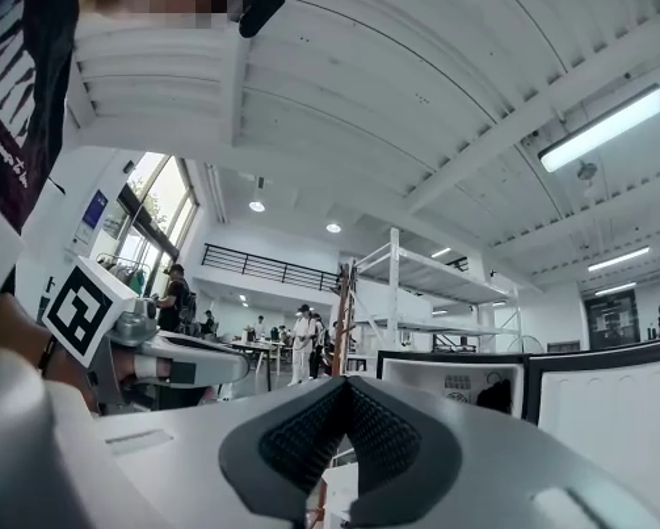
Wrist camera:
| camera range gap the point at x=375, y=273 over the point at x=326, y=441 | 1.59 m |
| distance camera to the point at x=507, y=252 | 2.55 m |
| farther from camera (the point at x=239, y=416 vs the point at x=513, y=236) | The point at x=513, y=236 |
